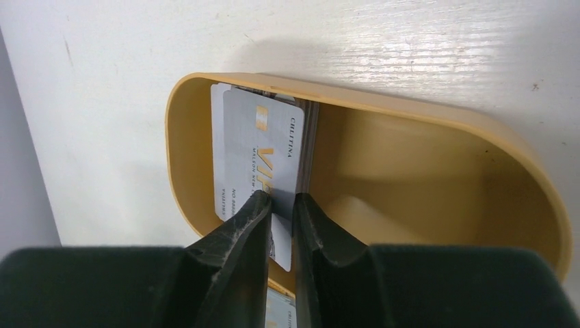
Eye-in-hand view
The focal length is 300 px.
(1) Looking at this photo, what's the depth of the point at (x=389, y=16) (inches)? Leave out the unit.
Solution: 5.2
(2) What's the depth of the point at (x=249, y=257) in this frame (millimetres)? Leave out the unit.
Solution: 80
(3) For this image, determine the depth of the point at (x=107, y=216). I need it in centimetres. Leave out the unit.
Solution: 39.8
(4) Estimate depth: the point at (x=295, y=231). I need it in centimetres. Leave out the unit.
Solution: 13.4
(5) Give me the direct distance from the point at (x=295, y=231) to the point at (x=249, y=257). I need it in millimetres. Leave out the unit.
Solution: 56
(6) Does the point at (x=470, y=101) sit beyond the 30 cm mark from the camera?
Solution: No.
